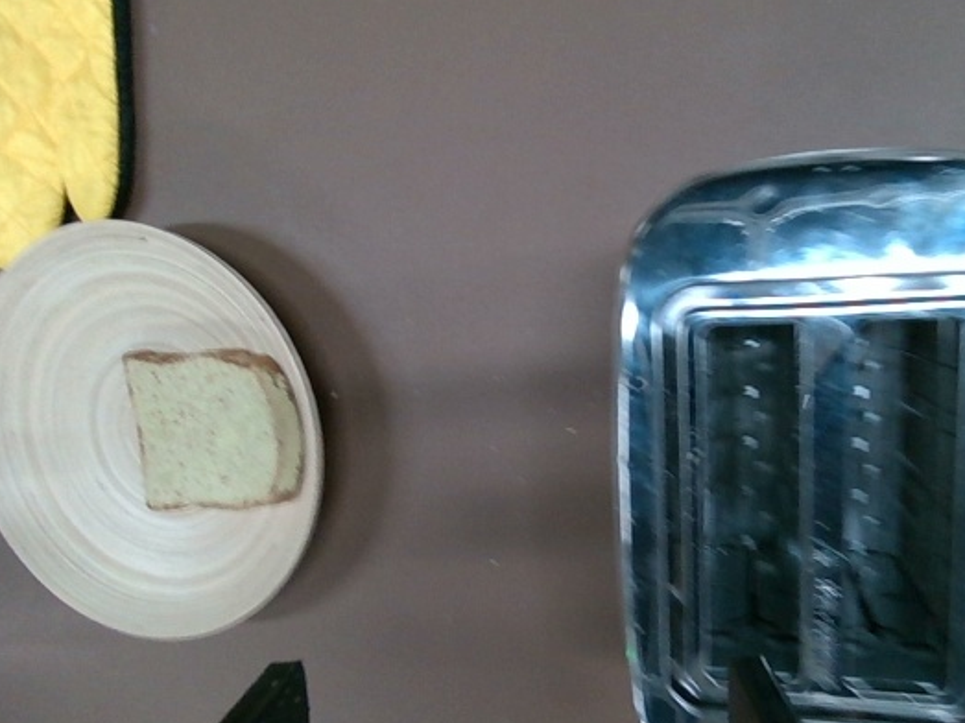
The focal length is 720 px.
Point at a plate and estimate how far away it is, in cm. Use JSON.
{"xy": [107, 288], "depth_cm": 50.4}
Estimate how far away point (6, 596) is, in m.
0.615
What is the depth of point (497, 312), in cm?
46.5
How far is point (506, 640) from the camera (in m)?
0.499
